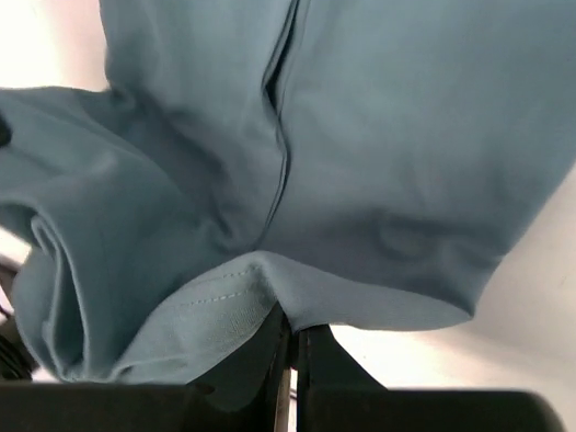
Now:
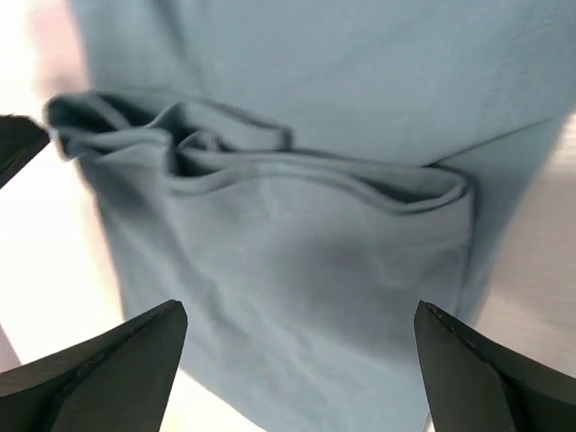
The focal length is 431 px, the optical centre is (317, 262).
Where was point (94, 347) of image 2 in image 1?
on the gripper
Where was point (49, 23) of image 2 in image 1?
out of view
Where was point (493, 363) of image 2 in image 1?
on the gripper
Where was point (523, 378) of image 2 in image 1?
on the gripper
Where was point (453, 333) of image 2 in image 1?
on the gripper
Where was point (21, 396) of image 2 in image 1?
on the gripper
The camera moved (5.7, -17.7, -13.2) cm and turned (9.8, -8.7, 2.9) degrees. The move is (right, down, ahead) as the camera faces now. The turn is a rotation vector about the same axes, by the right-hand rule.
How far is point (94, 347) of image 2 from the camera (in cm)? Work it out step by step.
In image 1: it moves with the camera, so can't triangulate
Estimated depth ~ 9.8 cm
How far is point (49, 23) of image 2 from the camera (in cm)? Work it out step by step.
In image 1: out of view, so can't triangulate
Estimated depth ~ 27.9 cm
